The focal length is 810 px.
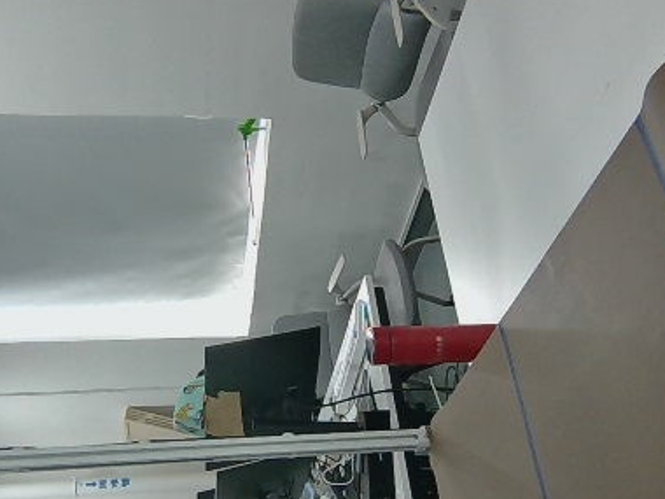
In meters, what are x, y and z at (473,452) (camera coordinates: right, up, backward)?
(0.215, -0.310, -1.217)

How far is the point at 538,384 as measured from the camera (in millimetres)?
1002

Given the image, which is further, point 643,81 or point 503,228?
point 503,228

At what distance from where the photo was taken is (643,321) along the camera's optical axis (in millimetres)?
780

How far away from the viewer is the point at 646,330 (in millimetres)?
773

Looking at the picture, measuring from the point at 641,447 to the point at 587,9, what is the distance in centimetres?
60.1

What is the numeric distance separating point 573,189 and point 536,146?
14.1 cm

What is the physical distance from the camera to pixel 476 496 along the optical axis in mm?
1201

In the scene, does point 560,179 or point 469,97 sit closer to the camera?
point 560,179

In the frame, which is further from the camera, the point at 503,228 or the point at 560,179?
the point at 503,228

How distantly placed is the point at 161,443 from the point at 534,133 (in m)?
0.78

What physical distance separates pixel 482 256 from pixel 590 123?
418 millimetres

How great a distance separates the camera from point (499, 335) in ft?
3.68

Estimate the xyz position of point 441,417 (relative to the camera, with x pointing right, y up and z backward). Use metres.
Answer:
(0.186, -0.286, -1.363)

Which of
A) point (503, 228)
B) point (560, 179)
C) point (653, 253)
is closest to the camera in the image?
point (653, 253)

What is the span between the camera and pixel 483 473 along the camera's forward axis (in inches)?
46.35

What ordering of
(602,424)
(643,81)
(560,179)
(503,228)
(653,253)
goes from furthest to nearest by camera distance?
1. (503,228)
2. (560,179)
3. (643,81)
4. (602,424)
5. (653,253)

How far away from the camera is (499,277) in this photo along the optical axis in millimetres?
1380

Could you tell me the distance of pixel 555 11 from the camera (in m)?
1.19

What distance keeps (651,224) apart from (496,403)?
44.4cm

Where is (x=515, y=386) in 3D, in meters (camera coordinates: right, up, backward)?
(0.243, -0.182, -1.067)

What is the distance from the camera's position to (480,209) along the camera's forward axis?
146.0 centimetres

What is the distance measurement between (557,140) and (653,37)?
0.816 ft
